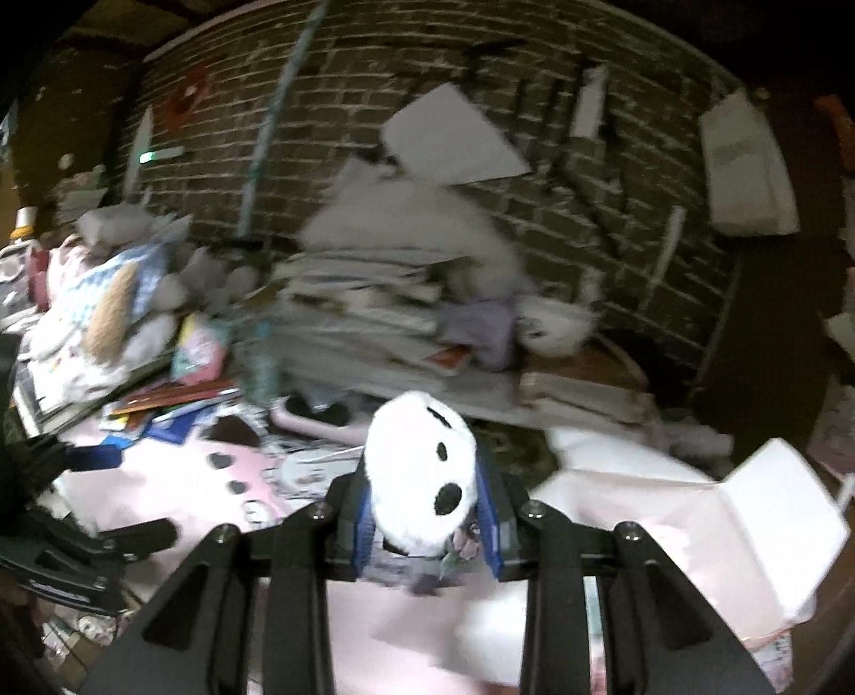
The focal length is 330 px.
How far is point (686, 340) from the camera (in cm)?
58.6
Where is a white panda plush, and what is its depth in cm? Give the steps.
Location: (420, 447)
Opposite edges: (367, 474), (475, 473)
Apparent span = sqrt((475 - 367)^2 + (474 - 473)^2) = 108 px
Real span: about 3.3 cm
Depth = focal length * real span / apparent span = 330 * 3.3 / 108 = 10.1 cm
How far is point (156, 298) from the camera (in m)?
0.29
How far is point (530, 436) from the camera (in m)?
0.42
